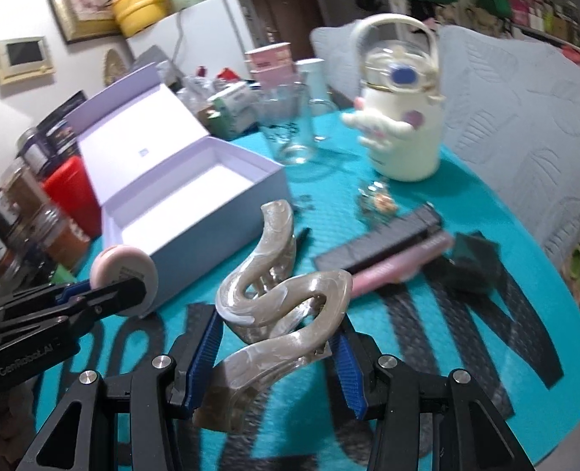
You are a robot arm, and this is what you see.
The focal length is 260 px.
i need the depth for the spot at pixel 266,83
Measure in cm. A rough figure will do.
46 cm

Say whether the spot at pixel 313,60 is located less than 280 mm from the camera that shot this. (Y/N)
N

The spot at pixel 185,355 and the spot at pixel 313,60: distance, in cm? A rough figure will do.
53 cm

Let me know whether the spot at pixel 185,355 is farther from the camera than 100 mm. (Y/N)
N

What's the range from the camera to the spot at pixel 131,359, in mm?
207 mm

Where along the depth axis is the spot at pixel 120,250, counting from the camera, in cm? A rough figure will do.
14 cm

